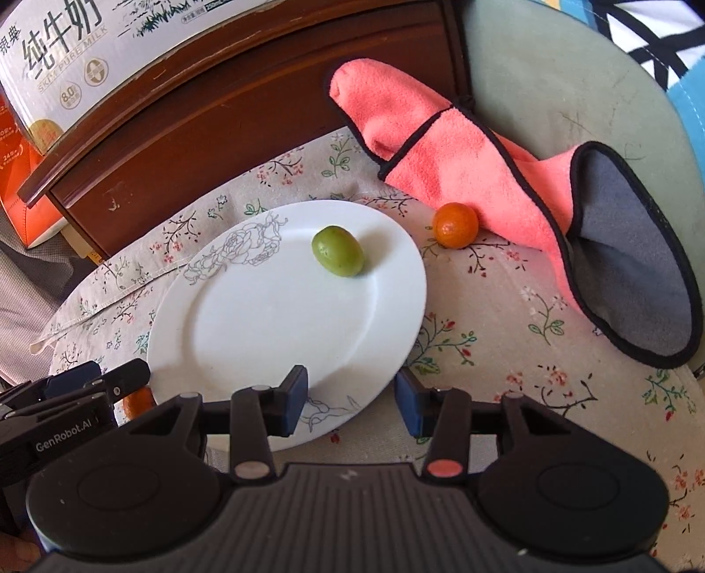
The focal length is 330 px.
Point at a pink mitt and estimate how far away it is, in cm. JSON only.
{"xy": [578, 206], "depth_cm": 16.3}
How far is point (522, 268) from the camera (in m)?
0.192
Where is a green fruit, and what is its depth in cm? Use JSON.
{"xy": [336, 249], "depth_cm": 20.6}
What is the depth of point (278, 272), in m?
0.239
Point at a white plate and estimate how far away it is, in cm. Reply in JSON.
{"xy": [253, 307], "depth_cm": 22.4}
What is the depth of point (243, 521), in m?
0.042
